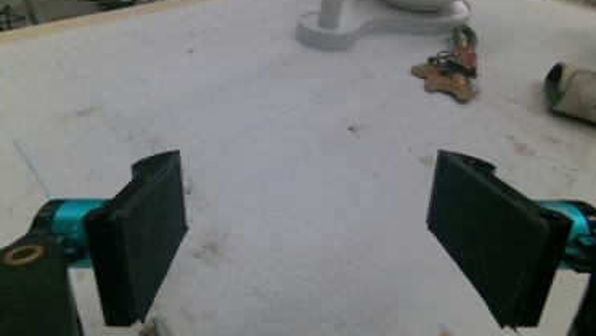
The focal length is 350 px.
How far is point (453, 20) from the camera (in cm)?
36.8
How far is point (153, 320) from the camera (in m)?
0.130
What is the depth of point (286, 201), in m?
0.181
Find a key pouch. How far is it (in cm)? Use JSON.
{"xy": [580, 89], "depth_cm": 25.1}
